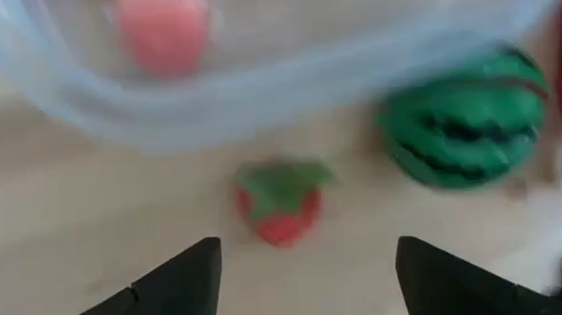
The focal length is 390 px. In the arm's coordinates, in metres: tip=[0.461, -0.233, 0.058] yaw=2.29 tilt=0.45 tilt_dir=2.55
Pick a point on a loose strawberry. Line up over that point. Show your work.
Loose strawberry: at (280, 202)
Going straight down, the gripper lands at: (268, 225)
Offset right in the image: about 0.004 m
Offset up in the image: about 0.009 m
Image right, in the arm's axes = (cos(yaw), sin(yaw)) = (cos(2.29), sin(2.29)) = (-0.659, 0.752)
Image up, in the arm's axes = (-sin(yaw), cos(yaw)) = (-0.752, -0.659)
Move = offset right * image right + offset up * image up = 0.004 * (-0.659, 0.752) + 0.009 * (-0.752, -0.659) = (-0.009, -0.003) m
Target = tip + move = (0.461, -0.233) + (-0.009, -0.003) = (0.452, -0.236) m
Distance to move = sqrt((-0.009)^2 + (-0.003)^2) = 0.009 m
Lined up already (within 0.02 m)? 0.009 < 0.02, so yes
